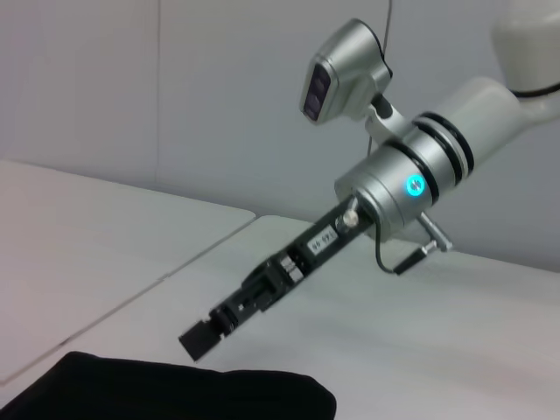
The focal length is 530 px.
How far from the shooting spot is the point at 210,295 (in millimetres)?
597

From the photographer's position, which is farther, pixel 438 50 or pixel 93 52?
pixel 93 52

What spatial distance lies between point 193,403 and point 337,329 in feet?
0.645

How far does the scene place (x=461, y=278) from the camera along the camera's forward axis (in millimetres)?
719

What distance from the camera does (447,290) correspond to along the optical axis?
67.5 cm

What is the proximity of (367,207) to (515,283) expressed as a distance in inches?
16.33

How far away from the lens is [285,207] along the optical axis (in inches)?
36.30

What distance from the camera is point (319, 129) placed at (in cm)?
86.8

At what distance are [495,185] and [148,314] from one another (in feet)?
1.824

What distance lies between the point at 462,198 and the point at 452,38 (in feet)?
0.785

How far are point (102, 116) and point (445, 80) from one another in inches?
23.37

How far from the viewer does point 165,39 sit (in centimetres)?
90.3

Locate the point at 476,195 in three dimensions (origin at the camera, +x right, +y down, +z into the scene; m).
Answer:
(0.312, -0.028, 0.827)

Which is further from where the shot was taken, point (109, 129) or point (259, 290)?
point (109, 129)

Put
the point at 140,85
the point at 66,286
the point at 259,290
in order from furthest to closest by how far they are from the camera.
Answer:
the point at 140,85, the point at 66,286, the point at 259,290

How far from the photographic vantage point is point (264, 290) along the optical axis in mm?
394

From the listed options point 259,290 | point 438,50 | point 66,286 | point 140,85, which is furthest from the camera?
point 140,85

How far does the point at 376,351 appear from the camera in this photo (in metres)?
0.518

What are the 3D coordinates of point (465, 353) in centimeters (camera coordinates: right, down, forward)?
(18.8, 13.9, 53.0)

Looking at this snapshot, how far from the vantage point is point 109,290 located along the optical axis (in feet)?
1.921

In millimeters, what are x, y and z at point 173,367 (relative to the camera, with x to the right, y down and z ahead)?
(-82, 127, 440)

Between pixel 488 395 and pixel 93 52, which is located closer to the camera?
pixel 488 395

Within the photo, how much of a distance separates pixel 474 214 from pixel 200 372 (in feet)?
1.835
